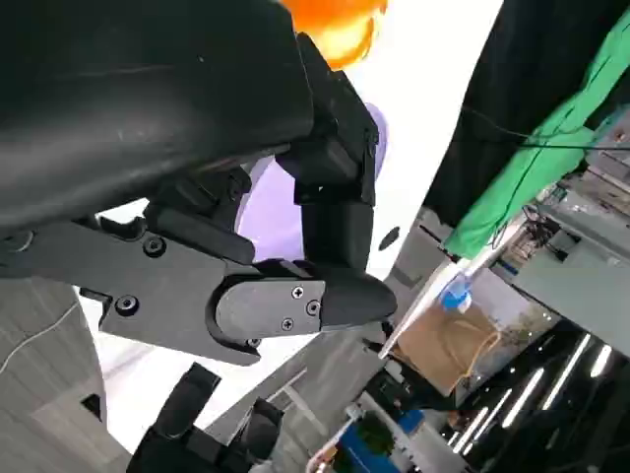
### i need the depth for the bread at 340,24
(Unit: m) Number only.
0.225

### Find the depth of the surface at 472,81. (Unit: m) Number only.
0.704

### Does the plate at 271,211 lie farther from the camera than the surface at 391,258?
Nope.

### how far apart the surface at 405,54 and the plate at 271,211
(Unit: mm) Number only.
197

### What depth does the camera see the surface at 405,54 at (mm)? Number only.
368

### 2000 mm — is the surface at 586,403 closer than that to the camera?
Nope.

